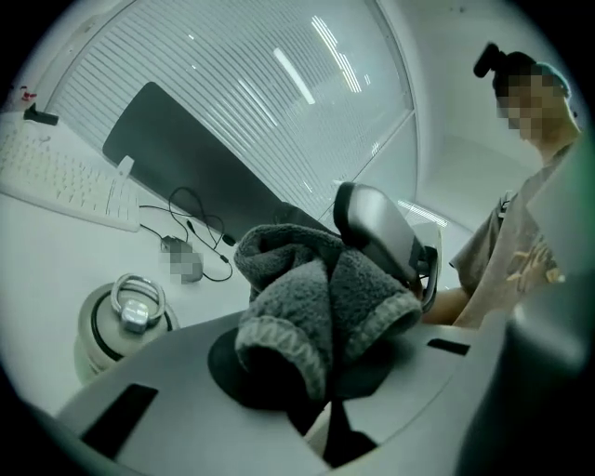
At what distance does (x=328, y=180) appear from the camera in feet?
2.253

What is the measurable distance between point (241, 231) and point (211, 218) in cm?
12.4

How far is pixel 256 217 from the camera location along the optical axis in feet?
1.718

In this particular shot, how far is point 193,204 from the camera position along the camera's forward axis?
384mm

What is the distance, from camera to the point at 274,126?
1.411 ft

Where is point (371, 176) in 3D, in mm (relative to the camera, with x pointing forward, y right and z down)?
(828, 495, -398)

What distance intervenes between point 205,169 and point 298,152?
1.186ft

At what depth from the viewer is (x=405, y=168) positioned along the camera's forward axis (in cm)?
105.5

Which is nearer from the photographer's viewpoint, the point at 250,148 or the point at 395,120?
the point at 250,148

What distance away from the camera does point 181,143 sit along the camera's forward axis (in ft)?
0.914

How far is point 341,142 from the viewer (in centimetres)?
60.4

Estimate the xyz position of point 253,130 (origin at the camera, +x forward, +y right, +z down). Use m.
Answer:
(0.404, -0.149, -0.362)

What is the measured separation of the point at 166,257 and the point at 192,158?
0.944 feet

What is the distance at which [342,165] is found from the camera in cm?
68.2

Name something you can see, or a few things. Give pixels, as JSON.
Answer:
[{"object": "bunched grey cloth", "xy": [311, 293]}]

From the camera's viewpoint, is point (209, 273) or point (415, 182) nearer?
point (209, 273)

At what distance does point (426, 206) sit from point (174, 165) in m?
2.409

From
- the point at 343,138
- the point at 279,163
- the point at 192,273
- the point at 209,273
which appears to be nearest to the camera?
the point at 192,273
